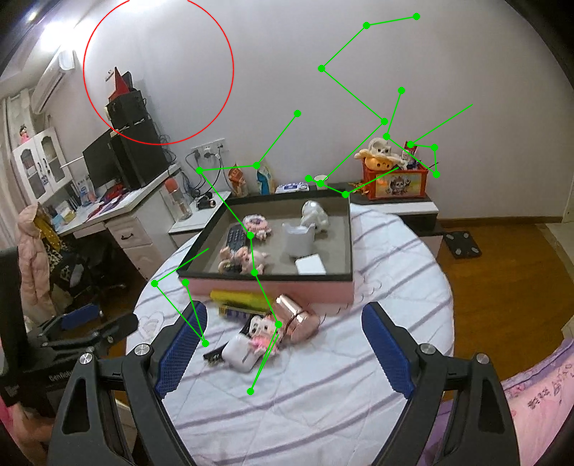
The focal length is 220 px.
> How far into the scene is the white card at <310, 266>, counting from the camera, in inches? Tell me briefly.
The camera is 13.1 inches from the white card at <310, 266>.
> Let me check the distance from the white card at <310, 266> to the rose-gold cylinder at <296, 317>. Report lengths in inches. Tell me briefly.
Around 3.8 inches, point to point.
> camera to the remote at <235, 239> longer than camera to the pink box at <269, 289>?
Yes.
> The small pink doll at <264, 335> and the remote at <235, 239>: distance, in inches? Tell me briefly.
Roughly 9.0 inches.
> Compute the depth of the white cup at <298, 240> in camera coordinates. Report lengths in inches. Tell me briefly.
About 14.1 inches.
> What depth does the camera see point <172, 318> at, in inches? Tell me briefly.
That's 13.1 inches.
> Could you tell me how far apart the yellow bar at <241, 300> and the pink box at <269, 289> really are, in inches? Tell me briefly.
Around 1.9 inches, point to point.
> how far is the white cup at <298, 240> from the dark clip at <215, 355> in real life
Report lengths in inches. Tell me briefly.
Approximately 8.5 inches.
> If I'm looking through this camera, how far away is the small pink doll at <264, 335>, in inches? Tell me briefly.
It's roughly 10.1 inches from the lens.
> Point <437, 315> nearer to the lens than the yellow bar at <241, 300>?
Yes.
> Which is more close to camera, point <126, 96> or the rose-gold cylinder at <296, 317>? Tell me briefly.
The rose-gold cylinder at <296, 317> is closest.
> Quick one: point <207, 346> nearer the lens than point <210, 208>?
Yes.
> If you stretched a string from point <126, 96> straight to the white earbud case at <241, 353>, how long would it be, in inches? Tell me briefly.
roughly 55.1 inches
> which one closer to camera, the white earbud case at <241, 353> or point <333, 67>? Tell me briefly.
The white earbud case at <241, 353>, I think.
